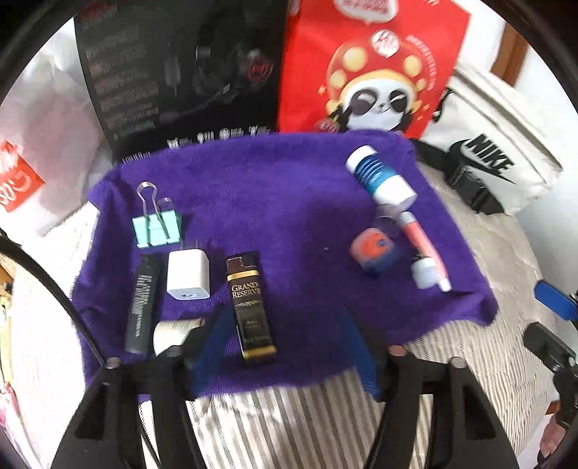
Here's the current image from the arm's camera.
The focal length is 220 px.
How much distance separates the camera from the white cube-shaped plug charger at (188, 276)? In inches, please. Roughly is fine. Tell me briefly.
Somewhere near 5in.

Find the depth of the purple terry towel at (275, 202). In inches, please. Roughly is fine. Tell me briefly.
The purple terry towel at (275, 202) sits about 8in away.

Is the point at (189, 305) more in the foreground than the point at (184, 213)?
Yes.

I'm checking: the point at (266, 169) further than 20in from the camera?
No.

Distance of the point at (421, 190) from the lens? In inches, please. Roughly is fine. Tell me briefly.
It's about 8in away.

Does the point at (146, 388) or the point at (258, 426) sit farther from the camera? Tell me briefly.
the point at (258, 426)

